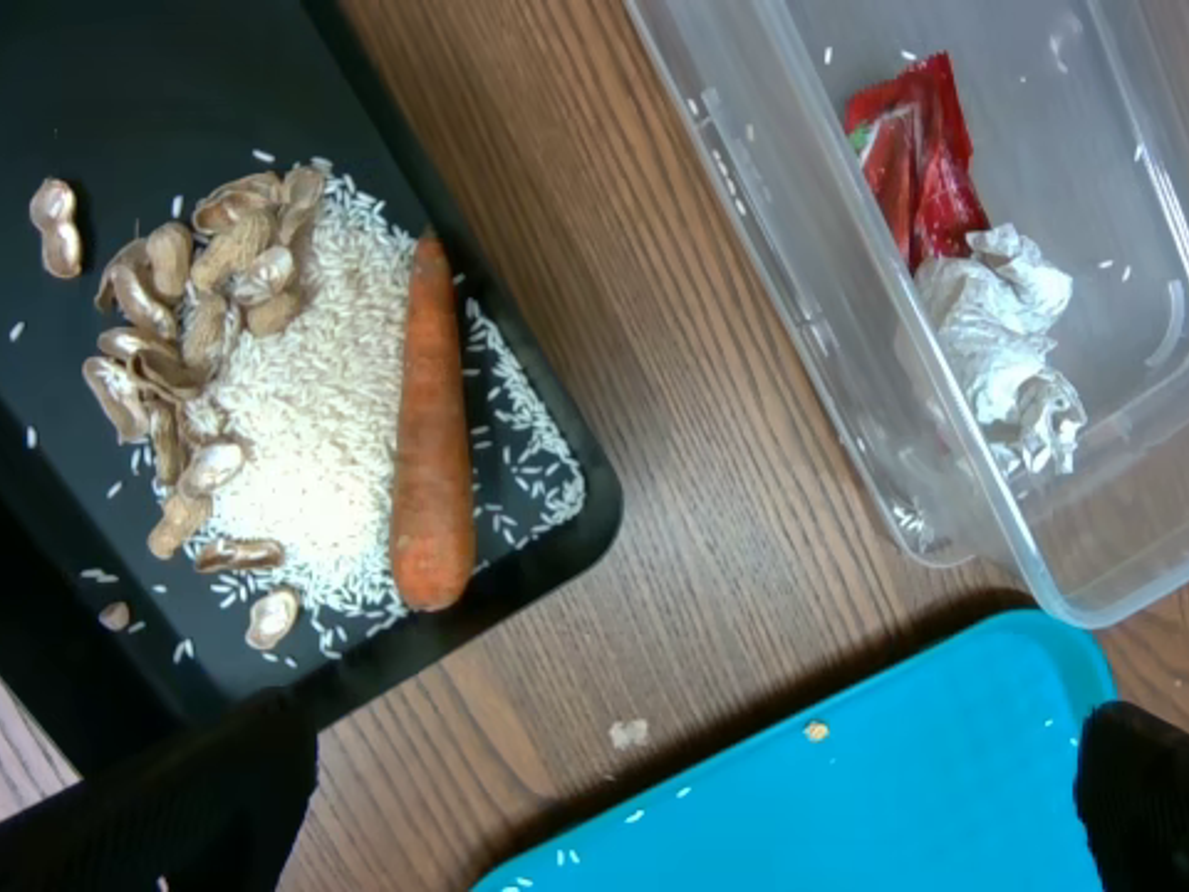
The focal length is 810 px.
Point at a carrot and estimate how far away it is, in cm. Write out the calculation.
Location: (434, 529)
Edges: (432, 239), (432, 608)
Apparent size = 608 - 239 = 369 px
Physical size: about 12.4 cm
Depth = focal length * physical size / apparent size = 810 * 12.4 / 369 = 27.2 cm
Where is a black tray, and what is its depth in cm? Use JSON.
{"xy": [120, 97], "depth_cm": 25.4}
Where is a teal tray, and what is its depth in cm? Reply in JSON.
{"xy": [920, 804], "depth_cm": 35.4}
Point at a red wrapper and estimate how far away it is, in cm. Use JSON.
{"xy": [902, 112], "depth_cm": 29.0}
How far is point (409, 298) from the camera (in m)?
0.27
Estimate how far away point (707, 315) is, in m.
0.31
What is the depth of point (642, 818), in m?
0.33
